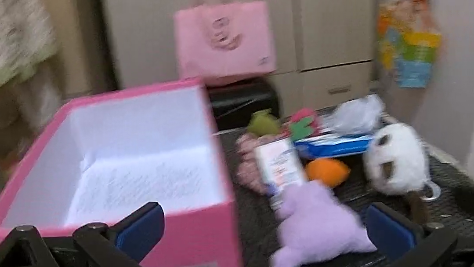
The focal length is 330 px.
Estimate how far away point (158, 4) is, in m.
1.066
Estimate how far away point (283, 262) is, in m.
0.271
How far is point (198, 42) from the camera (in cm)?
105.9
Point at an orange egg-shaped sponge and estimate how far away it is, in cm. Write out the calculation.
Position in the image: (332, 172)
Edge pixels: (307, 164), (347, 178)
Size in the image = √((347 - 307)² + (178 - 164)²) = 42 px
Actual size ≈ 5.3 cm
Depth = focal length × actual size / size in the image = 330 × 5.3 / 42 = 41.6 cm
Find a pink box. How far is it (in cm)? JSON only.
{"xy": [115, 152], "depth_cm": 46.9}
